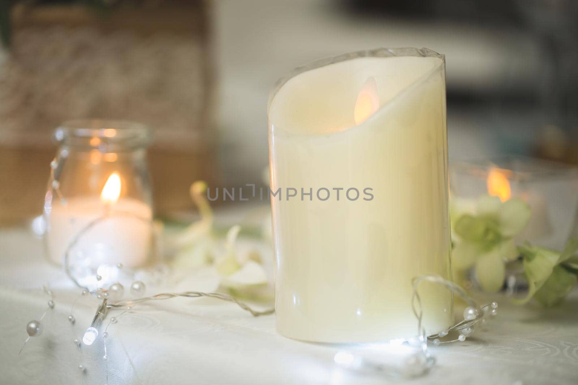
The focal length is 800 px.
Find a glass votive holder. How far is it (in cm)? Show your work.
Pixel: (99, 198)
Endpoints: (95, 276), (104, 121)
Size in pixels = √((104 - 95)² + (276 - 121)²) = 155 px
Actual size ≈ 8.6 cm
Distance from the camera = focal length · actual size / size in pixels = 800 · 8.6 / 155 = 44.4 cm
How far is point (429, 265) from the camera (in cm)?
31.4
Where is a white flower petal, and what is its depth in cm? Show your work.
Pixel: (246, 276)
Endpoints: (221, 283), (264, 271)
Size in pixels = √((264 - 221)² + (283 - 271)²) = 45 px
Actual size ≈ 2.2 cm
Distance from the camera = focal length · actual size / size in pixels = 800 · 2.2 / 45 = 39.1 cm
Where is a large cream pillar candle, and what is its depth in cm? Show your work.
Pixel: (391, 203)
Endpoints: (354, 341), (370, 51)
Size in pixels = √((370 - 354)² + (341 - 51)²) = 290 px
Actual size ≈ 11.3 cm
Distance from the camera = focal length · actual size / size in pixels = 800 · 11.3 / 290 = 31.2 cm
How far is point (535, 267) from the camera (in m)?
0.356
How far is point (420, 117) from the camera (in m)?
0.307
